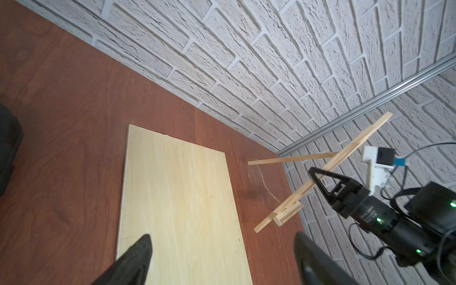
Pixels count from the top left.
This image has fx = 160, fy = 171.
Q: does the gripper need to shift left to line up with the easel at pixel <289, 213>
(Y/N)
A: N
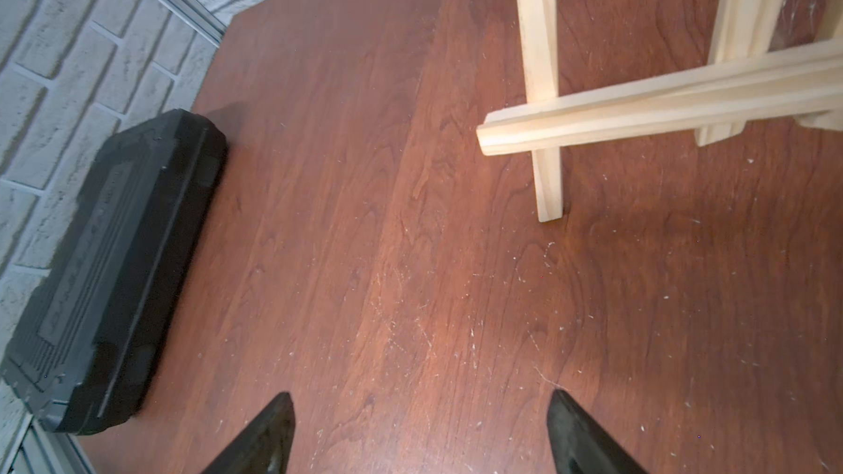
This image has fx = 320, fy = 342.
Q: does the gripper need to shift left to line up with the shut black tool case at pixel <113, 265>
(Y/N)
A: Y
